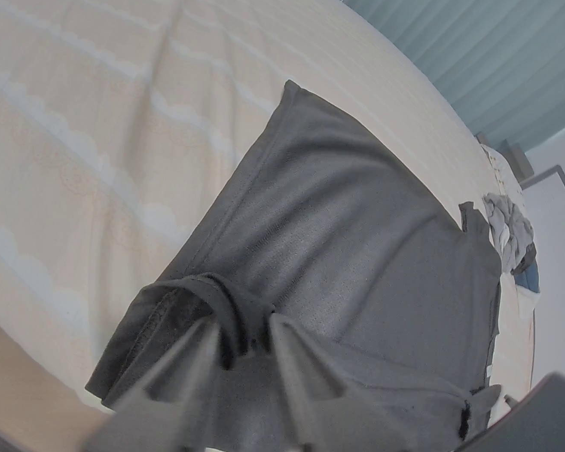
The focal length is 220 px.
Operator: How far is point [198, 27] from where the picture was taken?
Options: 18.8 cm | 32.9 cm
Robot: 18.8 cm
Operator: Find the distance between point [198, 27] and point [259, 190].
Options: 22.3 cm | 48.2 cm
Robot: 22.3 cm
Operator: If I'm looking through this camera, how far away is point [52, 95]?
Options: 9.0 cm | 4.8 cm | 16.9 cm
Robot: 9.0 cm
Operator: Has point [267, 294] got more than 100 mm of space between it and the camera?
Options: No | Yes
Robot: Yes
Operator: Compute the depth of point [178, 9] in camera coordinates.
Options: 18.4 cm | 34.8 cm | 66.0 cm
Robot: 18.4 cm
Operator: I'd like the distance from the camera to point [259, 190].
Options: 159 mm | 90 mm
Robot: 159 mm
